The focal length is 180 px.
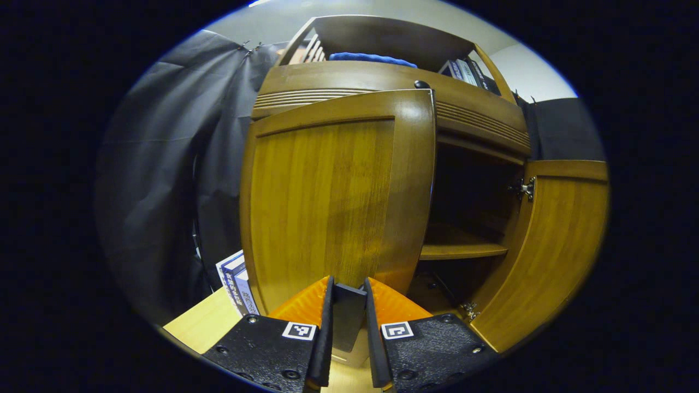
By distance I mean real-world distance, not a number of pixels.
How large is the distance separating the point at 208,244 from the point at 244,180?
500 millimetres

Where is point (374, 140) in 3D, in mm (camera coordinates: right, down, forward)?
(22, -60, 146)

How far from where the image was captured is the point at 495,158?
0.226 m

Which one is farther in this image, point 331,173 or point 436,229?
point 436,229

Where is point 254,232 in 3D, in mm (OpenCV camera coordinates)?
(-142, 57, 231)

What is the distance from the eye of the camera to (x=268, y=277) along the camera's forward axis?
9.02 inches

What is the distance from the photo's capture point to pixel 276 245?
0.689 ft

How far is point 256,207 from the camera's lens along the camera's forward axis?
0.730ft

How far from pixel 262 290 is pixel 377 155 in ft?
1.012

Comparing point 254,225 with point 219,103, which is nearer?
point 254,225

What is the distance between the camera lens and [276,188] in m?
0.202

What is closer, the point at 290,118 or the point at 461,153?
the point at 290,118

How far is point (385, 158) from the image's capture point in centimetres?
14.4

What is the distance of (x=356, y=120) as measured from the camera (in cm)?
15.0

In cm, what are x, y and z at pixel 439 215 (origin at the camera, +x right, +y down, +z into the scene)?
(30.2, 6.1, 52.5)

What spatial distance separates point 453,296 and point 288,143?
2.032 feet

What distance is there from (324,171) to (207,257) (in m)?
0.673

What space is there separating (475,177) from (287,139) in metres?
0.499

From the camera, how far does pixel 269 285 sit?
232 millimetres

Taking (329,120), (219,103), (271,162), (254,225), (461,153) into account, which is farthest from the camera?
(219,103)

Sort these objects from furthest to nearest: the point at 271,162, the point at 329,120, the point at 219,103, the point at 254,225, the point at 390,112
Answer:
the point at 219,103 → the point at 254,225 → the point at 271,162 → the point at 329,120 → the point at 390,112

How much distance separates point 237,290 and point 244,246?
16.0cm

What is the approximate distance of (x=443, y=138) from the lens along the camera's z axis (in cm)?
21.8
